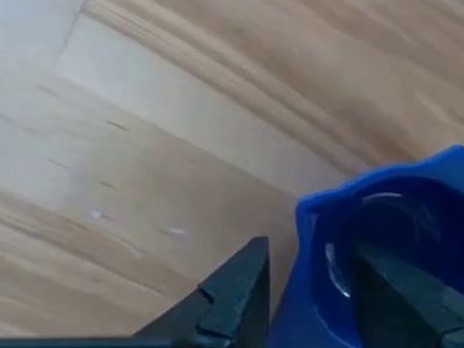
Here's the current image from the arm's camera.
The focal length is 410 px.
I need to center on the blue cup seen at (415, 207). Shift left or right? Right.
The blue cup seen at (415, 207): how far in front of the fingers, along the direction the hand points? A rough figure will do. Roughly 0.01 meters.
